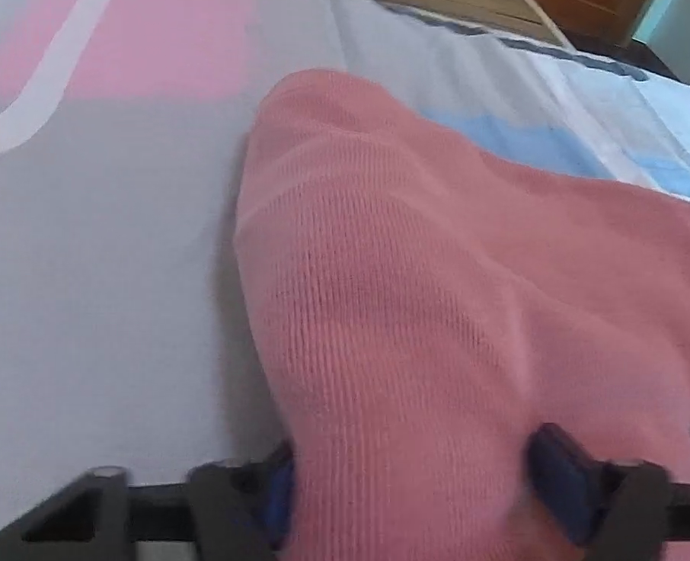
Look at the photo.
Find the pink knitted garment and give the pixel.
x=416, y=261

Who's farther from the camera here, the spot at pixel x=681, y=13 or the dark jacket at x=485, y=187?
Not in view

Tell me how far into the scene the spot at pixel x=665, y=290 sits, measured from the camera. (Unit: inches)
Roughly 7.8 in

